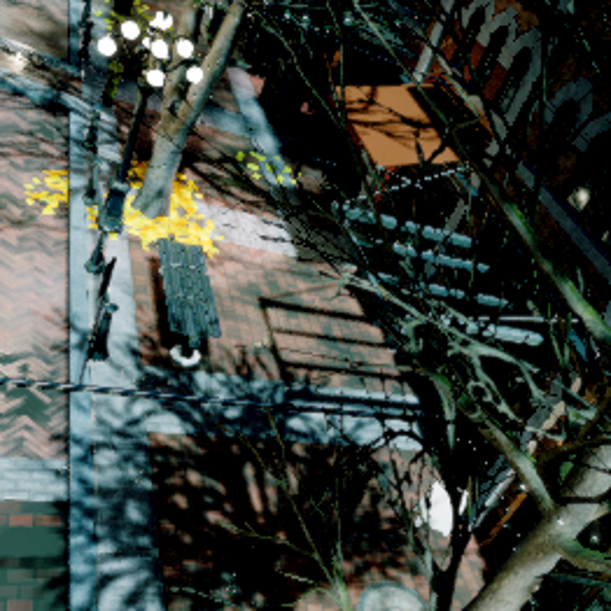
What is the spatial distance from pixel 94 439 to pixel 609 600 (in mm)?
6496

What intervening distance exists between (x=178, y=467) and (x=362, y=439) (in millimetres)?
2885

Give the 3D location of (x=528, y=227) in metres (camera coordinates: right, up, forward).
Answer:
(1.00, 0.35, 3.22)

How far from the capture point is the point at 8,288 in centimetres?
1151

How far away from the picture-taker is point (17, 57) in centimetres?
1749

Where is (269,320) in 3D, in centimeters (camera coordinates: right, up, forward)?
(-51, -28, 1289)

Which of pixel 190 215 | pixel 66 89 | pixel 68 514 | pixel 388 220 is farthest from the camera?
pixel 66 89

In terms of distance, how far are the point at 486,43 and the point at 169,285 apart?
6950 millimetres

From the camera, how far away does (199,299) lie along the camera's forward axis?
11.7 m

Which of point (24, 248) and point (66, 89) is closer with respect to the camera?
point (24, 248)

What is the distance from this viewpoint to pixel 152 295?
12.3 metres

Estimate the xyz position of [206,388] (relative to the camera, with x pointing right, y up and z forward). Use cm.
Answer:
(-132, -120, 1096)

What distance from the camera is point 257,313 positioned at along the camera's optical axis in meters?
12.9

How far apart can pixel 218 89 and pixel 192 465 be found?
13.2 metres

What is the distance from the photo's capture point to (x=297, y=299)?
13727mm

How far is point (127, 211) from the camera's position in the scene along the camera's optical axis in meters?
14.0

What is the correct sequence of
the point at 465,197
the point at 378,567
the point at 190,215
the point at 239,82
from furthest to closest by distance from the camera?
the point at 239,82
the point at 190,215
the point at 465,197
the point at 378,567

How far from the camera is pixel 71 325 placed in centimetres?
1107

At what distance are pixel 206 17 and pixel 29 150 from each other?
38.4ft

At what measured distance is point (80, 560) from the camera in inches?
321

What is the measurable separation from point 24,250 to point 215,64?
4.09 meters

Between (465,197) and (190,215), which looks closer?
(465,197)

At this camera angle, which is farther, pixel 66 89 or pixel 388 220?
pixel 66 89
